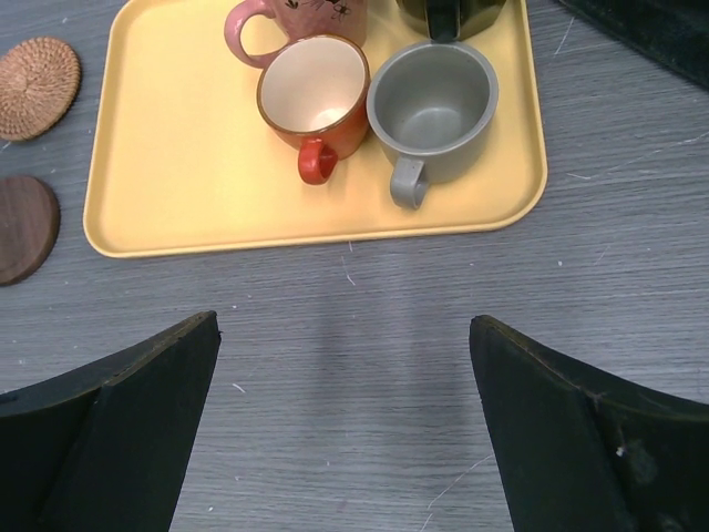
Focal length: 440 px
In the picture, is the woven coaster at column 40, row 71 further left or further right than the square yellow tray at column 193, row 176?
left
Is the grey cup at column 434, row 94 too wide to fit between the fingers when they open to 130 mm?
no
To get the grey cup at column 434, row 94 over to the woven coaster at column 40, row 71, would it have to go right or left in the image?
left
